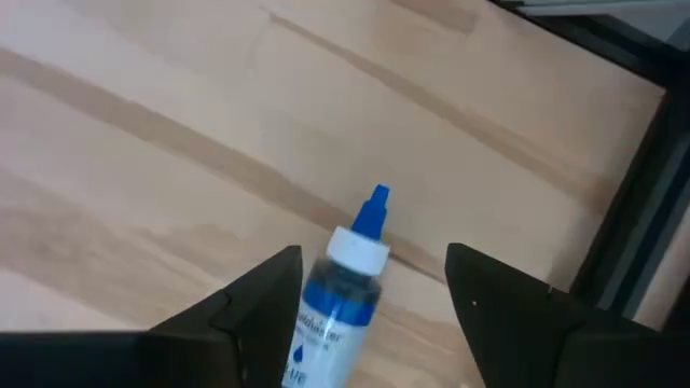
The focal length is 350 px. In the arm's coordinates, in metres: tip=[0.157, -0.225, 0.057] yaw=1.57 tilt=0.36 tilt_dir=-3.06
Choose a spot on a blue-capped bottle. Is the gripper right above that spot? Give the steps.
Blue-capped bottle: pixel (335, 291)
Going straight down, the gripper lands at: (373, 240)
Gap right in the image ≈ -0.017 m
Gap up in the image ≈ -0.022 m
Image right, in the arm's axes = (cos(yaw), sin(yaw)) = (cos(1.57), sin(1.57)) = (0.001, 1.000)
Image up, in the arm's axes = (-sin(yaw), cos(yaw)) = (-1.000, 0.001)
Move = gap right × image right + gap up × image up = -0.017 × (0.001, 1.000) + (-0.022) × (-1.000, 0.001) = (0.022, -0.017) m
Goal = tip + move = (0.157, -0.225) + (0.022, -0.017) = (0.179, -0.242) m
Length of the move = √(0.022² + (-0.017)²) = 0.028 m
Lined up (within 0.02 m)? 0.028 ≥ 0.02, so no
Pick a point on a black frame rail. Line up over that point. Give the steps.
Black frame rail: pixel (631, 227)
Going straight down, the gripper lands at: (373, 240)
Gap right in the image ≈ 0.130 m
Gap up in the image ≈ 0.004 m
Image right, in the arm's axes = (cos(yaw), sin(yaw)) = (cos(1.57), sin(1.57)) = (0.001, 1.000)
Image up, in the arm's axes = (-sin(yaw), cos(yaw)) = (-1.000, 0.001)
Move = gap right × image right + gap up × image up = 0.130 × (0.001, 1.000) + 0.004 × (-1.000, 0.001) = (-0.004, 0.130) m
Goal = tip + move = (0.157, -0.225) + (-0.004, 0.130) = (0.153, -0.095) m
Length of the move = √((-0.004)² + 0.130²) = 0.130 m
Already lined up (within 0.02 m)? 0.130 ≥ 0.02, so no
